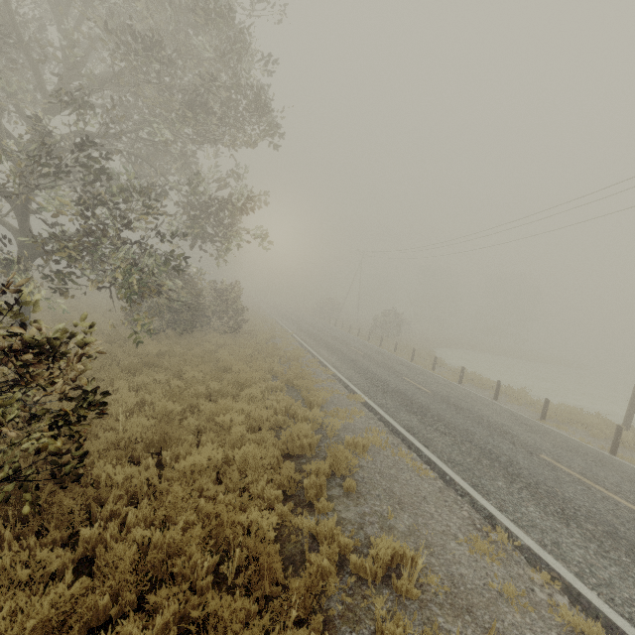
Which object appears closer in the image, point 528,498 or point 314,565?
point 314,565

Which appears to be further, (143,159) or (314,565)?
(143,159)

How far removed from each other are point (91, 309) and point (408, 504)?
68.8ft

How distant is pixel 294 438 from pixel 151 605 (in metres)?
3.90

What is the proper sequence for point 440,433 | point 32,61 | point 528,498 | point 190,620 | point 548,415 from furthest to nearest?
point 548,415, point 32,61, point 440,433, point 528,498, point 190,620

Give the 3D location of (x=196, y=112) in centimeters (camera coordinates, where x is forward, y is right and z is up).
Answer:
(1028, -390, 663)

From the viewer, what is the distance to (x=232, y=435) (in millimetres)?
6934

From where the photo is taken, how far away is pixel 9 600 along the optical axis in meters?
2.89

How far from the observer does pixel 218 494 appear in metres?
5.28

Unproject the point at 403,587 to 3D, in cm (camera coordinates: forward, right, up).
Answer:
(397, 107, -338)

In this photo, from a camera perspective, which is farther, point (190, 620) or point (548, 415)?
point (548, 415)

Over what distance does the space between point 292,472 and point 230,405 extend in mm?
3469

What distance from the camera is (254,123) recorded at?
12102mm

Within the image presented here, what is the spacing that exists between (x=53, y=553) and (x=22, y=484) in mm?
973

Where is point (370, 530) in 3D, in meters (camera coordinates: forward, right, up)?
(5.16, 0.86, -3.46)

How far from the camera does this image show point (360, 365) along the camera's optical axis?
17172mm

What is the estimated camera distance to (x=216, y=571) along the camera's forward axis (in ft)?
13.7

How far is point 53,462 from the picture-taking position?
13.5 ft

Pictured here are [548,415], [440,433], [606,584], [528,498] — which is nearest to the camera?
[606,584]

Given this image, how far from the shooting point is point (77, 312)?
60.3 ft

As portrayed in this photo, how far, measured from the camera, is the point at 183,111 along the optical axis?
406 inches
